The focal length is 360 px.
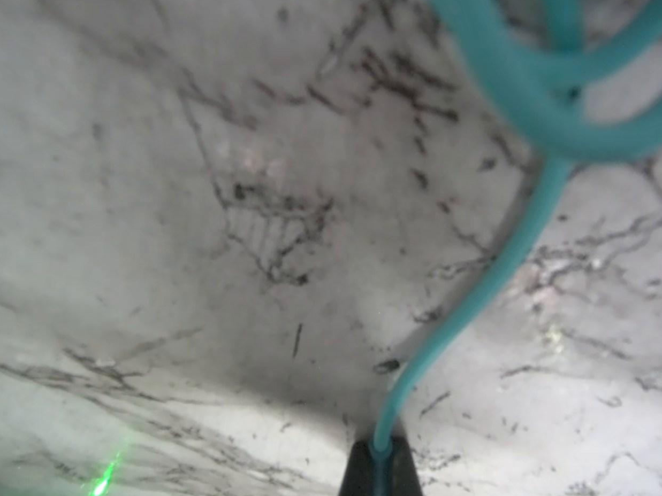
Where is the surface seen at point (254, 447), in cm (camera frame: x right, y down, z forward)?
(-1.9, 4.9, 9.5)

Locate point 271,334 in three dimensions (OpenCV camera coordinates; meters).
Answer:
(-0.011, 0.016, 0.070)

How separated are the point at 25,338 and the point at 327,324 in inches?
2.58

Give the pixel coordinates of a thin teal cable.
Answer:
(457, 317)

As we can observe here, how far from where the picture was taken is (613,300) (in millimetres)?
52

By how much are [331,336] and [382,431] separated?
2.8 cm

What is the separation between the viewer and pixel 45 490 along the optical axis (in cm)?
13.3

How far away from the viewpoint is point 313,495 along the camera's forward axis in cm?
10.6

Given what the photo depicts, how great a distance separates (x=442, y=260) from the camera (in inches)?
2.11

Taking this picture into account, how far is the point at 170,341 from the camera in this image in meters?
0.08

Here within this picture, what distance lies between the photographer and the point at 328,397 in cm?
7.8

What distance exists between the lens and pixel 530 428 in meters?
0.07

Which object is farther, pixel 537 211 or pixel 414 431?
pixel 414 431

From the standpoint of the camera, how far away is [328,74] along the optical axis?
42 millimetres

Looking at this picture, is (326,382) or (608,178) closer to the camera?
(608,178)

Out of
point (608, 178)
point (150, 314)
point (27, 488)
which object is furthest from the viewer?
point (27, 488)

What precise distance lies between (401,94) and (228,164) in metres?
0.03

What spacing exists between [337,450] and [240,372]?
0.03m
